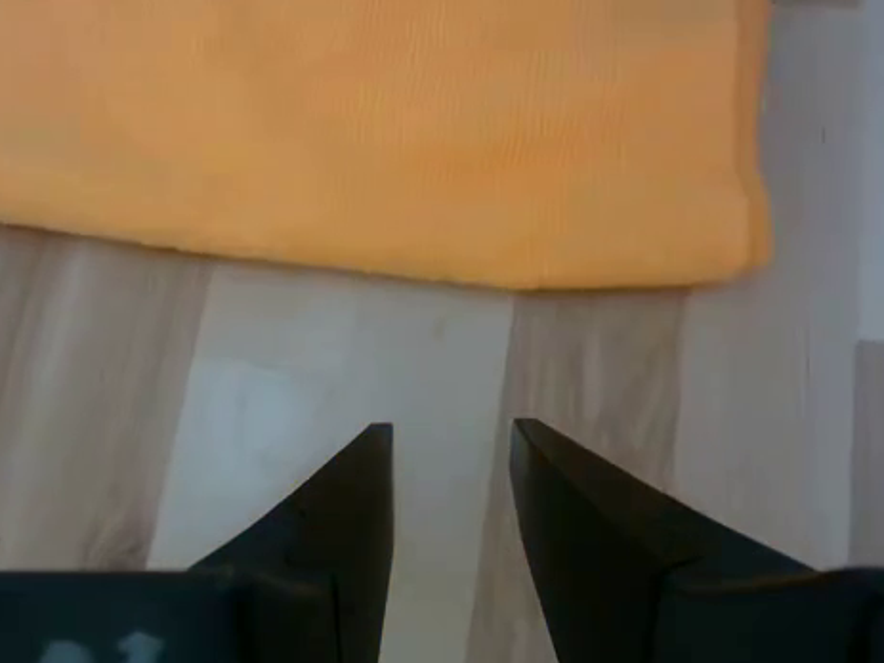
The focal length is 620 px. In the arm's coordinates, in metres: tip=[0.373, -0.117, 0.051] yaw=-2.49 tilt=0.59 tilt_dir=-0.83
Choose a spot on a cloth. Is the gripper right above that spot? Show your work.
Cloth: at (482, 136)
Where the gripper would land: (442, 464)
Error right in the picture ≈ 0.014 m
Error up in the picture ≈ 0.095 m
Picture right, in the arm's axes = (cos(yaw), sin(yaw)) = (cos(-2.49), sin(-2.49)) = (-0.795, -0.606)
Picture up, in the arm's axes = (-sin(yaw), cos(yaw)) = (0.606, -0.795)
Move = error right * picture right + error up * picture up = 0.014 * (-0.795, -0.606) + 0.095 * (0.606, -0.795) = (0.046, -0.084) m
New position = tip + move = (0.373, -0.117) + (0.046, -0.084) = (0.419, -0.201) m
Distance to move = sqrt(0.046^2 + (-0.084)^2) = 0.096 m
Lined up (within 0.02 m)? 0.096 >= 0.02, so no
